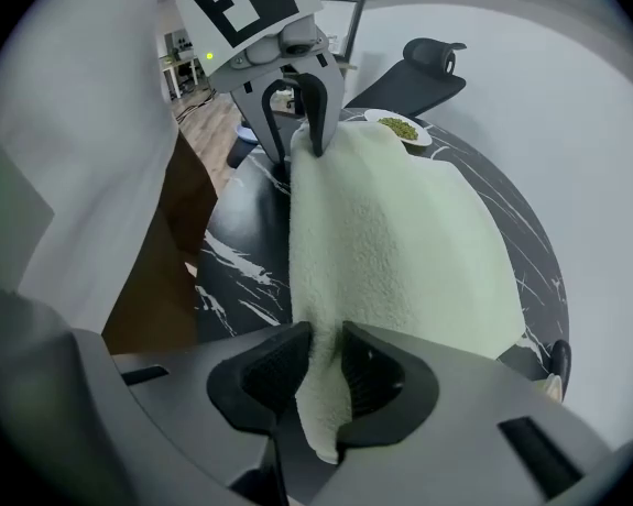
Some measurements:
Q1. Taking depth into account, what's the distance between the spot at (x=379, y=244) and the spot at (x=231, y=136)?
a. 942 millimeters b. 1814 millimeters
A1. b

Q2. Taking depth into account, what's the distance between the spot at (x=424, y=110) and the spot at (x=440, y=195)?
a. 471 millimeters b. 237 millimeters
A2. a

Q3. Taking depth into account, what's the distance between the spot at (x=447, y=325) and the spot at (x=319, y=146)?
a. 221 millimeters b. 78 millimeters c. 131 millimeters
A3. a

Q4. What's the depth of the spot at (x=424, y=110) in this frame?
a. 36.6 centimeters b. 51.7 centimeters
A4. a

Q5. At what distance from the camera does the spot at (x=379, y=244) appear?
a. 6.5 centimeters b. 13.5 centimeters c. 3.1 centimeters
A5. b

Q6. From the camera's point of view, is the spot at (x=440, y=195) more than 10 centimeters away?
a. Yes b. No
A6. a

